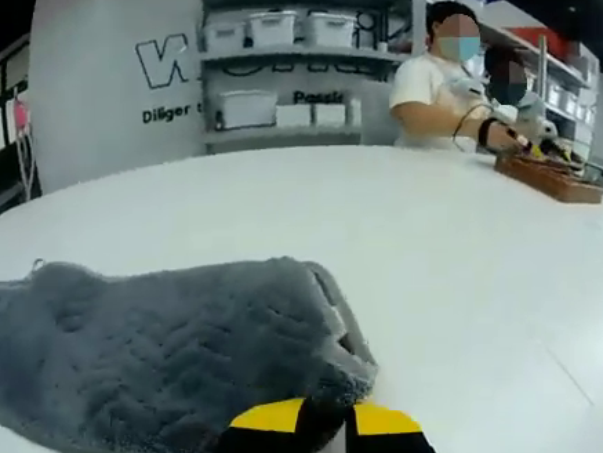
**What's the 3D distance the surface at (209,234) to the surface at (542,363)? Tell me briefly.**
Best guess: 34.6 centimetres.

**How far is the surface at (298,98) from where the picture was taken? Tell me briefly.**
Depth: 236.8 centimetres.

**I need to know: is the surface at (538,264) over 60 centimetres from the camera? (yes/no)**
No

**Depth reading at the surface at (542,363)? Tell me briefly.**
Approximately 13.4 centimetres.

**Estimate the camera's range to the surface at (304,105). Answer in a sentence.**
It's 197.2 centimetres away.

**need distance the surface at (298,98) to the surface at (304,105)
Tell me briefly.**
46.7 centimetres

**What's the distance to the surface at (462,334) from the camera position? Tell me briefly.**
About 17.2 centimetres from the camera.

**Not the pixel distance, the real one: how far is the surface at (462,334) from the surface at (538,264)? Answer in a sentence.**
That's roughly 17.9 centimetres.

